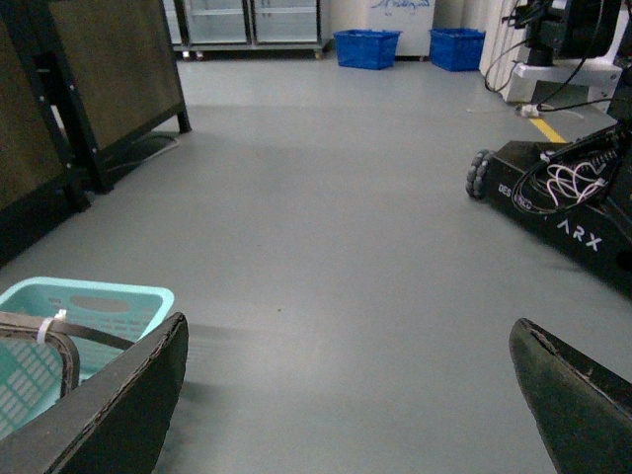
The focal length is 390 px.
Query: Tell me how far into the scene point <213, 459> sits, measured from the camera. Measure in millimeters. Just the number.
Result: 583
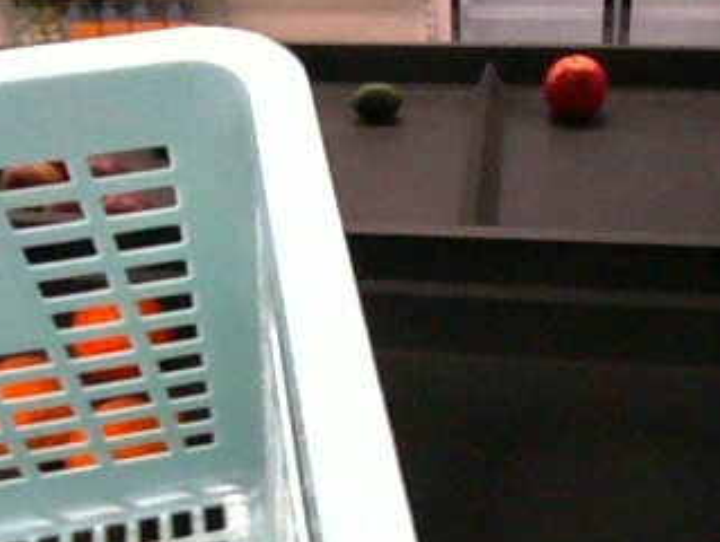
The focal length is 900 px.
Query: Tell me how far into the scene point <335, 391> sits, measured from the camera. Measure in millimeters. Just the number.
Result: 189
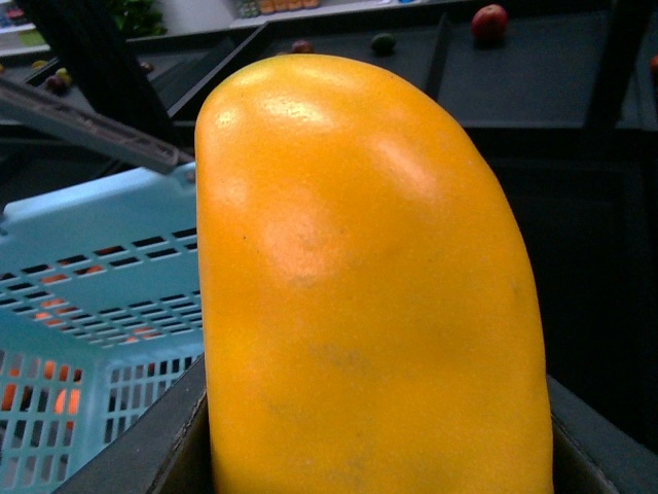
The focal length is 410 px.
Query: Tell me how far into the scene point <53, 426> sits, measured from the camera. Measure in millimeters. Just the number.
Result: 352
